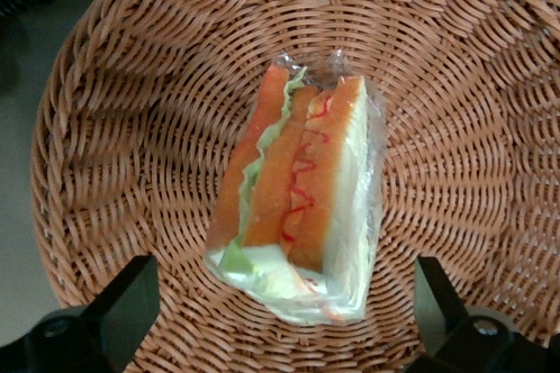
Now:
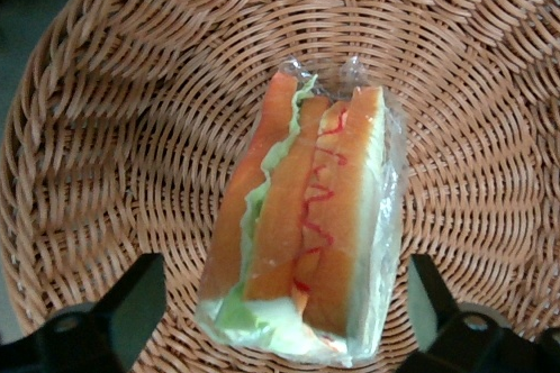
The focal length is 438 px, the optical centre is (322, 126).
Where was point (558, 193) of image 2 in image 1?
[528, 169]
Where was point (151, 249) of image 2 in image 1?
[164, 226]
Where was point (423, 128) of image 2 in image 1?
[403, 113]
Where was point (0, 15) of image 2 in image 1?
[25, 20]
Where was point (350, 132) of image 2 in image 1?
[333, 115]
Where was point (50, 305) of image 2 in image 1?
[78, 273]
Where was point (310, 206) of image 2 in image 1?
[298, 175]
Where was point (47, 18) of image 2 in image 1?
[68, 22]
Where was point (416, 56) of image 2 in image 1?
[396, 48]
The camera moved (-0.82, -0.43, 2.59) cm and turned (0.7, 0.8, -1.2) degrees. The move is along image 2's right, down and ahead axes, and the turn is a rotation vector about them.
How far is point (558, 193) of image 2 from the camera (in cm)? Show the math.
In image 1: (528, 169)
Lens distortion: small
With the camera's turn undone = (528, 169) rotated by (-0.7, -0.8, 1.2) degrees = (520, 178)
Disparity in x = 520 - 558 = -38 px
Pixels from centre = 520 - 322 = 198 px
Depth = (focal length × move right - pixels from centre × move ahead) / disparity = (438 × (-0.82) - 198 × 2.59) / (-38) = (-359.16 - 512.82) / (-38) = -871.98 / (-38) = 22.9 cm
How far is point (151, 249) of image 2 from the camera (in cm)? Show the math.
In image 1: (164, 226)
Lens distortion: small
With the camera's turn undone = (164, 226) rotated by (-0.7, -0.8, 1.2) degrees = (154, 229)
Disparity in y = 229 - 249 = -20 px
Pixels from centre = 229 - 126 = 103 px
Depth = (focal length × move down - pixels from centre × move ahead) / disparity = (438 × (-0.43) - 103 × 2.59) / (-20) = (-188.34 - 266.77) / (-20) = -455.11 / (-20) = 22.8 cm
